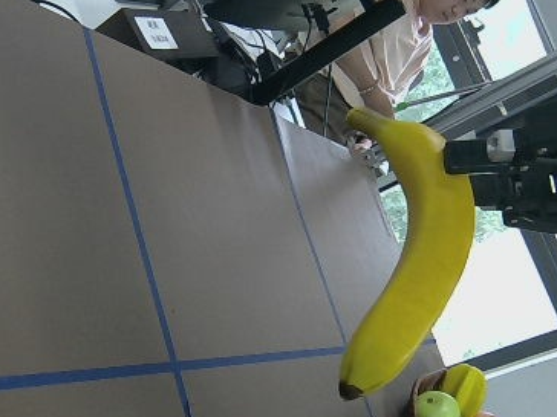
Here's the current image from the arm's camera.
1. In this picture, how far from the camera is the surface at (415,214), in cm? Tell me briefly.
The surface at (415,214) lies at roughly 46.1 centimetres from the camera.
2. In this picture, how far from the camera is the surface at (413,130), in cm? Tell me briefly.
The surface at (413,130) lies at roughly 46.9 centimetres from the camera.
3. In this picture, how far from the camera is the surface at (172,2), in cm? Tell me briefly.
The surface at (172,2) lies at roughly 120.9 centimetres from the camera.
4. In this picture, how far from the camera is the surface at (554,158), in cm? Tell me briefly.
The surface at (554,158) lies at roughly 44.1 centimetres from the camera.
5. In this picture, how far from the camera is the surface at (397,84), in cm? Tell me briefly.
The surface at (397,84) lies at roughly 242.9 centimetres from the camera.
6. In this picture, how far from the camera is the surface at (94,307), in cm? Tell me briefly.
The surface at (94,307) lies at roughly 61.5 centimetres from the camera.
